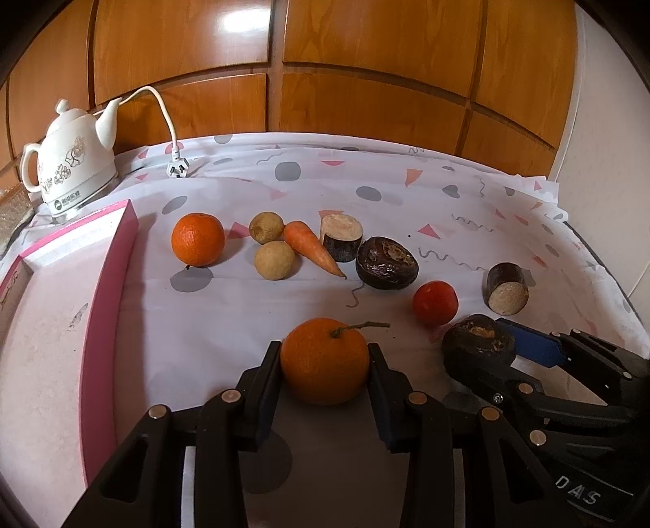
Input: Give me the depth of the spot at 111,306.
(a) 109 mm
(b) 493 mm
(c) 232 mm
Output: a
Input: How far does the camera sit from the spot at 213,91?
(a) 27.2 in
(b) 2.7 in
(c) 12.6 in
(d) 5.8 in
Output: c
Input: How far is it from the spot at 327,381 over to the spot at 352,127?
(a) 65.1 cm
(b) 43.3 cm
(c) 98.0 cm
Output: b
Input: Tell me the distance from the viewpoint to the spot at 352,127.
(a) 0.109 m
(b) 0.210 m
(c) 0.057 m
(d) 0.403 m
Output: d
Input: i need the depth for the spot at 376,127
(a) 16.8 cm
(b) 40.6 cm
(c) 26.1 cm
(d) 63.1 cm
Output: b
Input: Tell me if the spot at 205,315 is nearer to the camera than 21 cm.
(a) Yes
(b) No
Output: a
